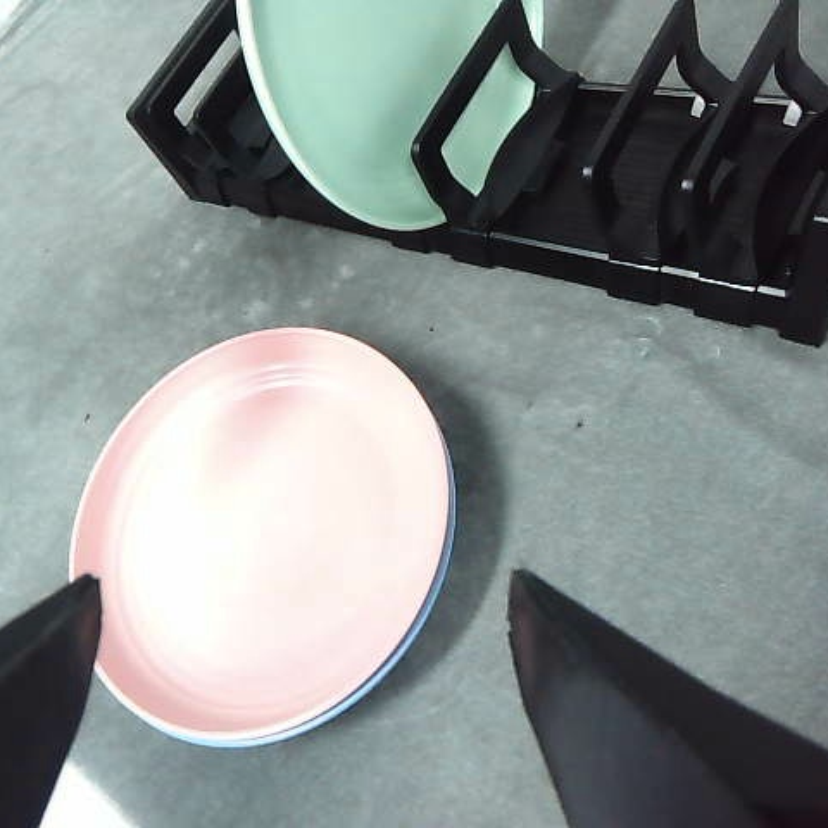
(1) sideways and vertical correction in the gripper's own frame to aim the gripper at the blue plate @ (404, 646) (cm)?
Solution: You'd move 4.1 cm right and 13.1 cm down.
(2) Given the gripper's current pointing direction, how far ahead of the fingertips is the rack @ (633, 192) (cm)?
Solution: It's 28.5 cm.
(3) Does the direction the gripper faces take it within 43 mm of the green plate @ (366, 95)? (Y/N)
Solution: N.
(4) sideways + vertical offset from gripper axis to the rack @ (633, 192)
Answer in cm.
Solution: The gripper should go 16.0 cm right and 3.4 cm up.
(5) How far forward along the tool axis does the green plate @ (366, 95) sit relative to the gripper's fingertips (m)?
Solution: Roughly 0.317 m ahead of the tips.
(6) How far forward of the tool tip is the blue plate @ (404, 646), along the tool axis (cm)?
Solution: Approximately 15.5 cm.
